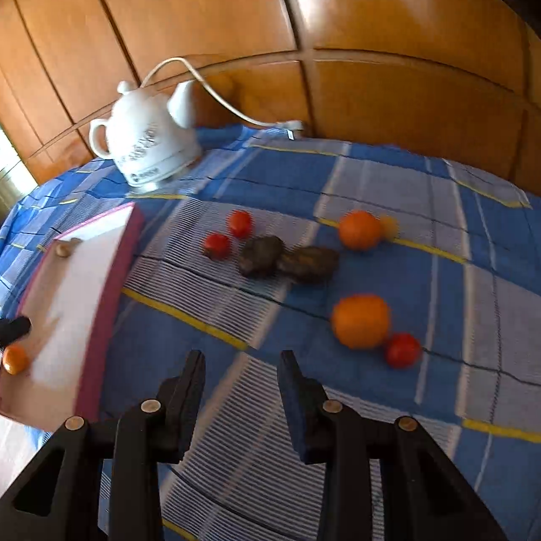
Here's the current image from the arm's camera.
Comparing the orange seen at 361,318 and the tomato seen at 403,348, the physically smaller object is the tomato.
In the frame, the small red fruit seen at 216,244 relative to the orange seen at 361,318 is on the left.
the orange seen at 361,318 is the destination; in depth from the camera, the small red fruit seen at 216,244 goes closer
